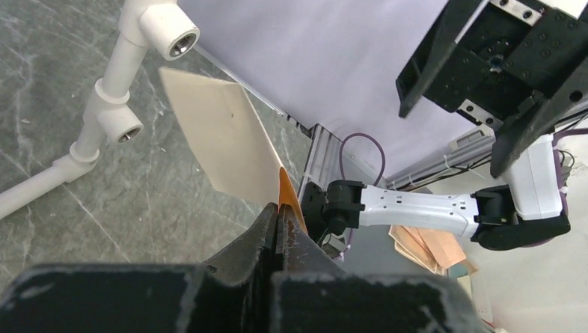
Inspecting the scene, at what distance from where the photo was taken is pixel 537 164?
16.30 inches

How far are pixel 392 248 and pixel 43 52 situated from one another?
0.828 meters

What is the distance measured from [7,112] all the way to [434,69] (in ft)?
1.737

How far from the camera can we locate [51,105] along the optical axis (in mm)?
473

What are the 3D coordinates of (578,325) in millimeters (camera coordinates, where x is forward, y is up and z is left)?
(1770, -887, -1585)

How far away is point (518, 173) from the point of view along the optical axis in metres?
0.430

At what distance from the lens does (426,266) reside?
0.884 metres

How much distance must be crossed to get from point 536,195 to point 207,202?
19.83 inches

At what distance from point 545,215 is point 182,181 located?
1.841 ft

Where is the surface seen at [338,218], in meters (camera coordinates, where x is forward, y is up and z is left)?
(0.575, -0.092, -0.079)

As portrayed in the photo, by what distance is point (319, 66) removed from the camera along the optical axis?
73.1 cm

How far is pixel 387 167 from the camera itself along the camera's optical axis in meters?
0.920

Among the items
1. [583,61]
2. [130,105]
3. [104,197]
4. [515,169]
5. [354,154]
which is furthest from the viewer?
[354,154]

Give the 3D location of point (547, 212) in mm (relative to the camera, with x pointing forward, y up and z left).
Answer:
(453, -65, -361)

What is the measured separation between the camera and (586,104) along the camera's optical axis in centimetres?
62.7

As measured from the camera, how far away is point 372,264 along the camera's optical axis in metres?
0.764

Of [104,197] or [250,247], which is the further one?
[104,197]

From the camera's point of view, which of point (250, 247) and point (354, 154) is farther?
point (354, 154)

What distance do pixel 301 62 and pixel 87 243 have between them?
544 mm

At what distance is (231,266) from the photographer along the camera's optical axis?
7.7 cm

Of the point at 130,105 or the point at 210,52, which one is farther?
the point at 210,52

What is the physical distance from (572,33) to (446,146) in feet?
2.044

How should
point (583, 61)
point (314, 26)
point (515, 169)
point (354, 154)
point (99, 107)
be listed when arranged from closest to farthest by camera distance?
point (583, 61) < point (99, 107) < point (515, 169) < point (314, 26) < point (354, 154)
